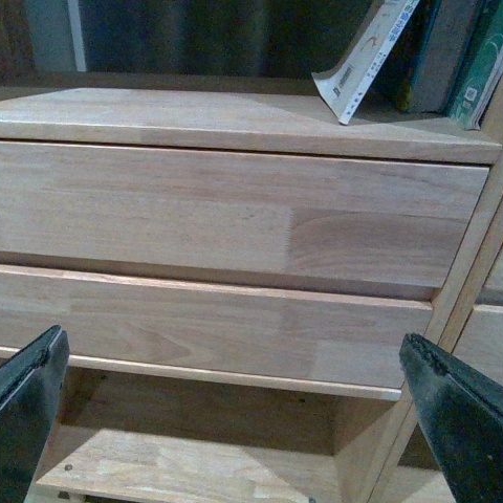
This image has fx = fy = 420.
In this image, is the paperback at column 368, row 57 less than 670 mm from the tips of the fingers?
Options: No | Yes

Yes

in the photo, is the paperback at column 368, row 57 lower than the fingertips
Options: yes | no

no

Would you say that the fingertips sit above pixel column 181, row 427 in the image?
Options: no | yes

yes

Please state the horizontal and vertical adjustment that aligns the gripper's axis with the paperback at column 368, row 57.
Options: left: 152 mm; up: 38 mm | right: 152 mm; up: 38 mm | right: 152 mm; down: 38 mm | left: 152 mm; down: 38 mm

right: 152 mm; up: 38 mm

